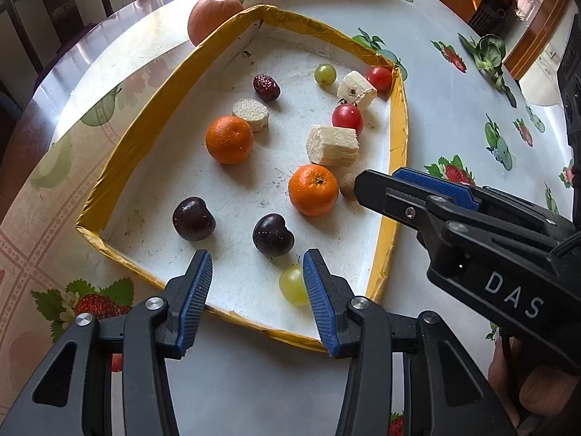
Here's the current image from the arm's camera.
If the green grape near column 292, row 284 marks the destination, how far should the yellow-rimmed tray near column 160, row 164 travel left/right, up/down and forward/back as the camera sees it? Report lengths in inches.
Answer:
3.8 inches right, 3.0 inches down, 1.4 inches back
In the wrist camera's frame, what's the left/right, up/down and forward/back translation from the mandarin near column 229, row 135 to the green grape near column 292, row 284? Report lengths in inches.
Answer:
1.6 inches right, 3.7 inches down, 0.9 inches back
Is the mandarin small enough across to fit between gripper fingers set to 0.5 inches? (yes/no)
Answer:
no
